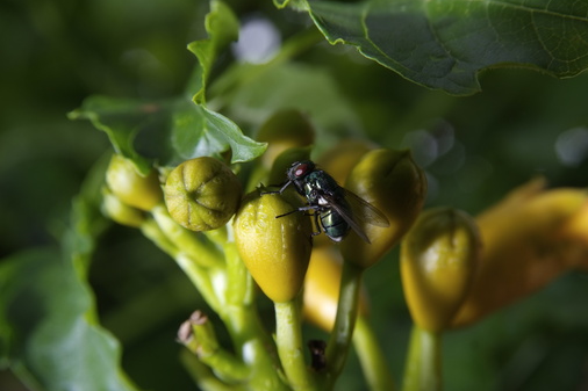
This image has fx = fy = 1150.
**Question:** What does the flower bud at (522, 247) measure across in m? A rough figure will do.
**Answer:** 0.01 m.

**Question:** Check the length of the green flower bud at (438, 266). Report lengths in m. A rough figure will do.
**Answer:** 0.01 m.

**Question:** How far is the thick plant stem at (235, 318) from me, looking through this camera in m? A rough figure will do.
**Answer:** 0.09 m.

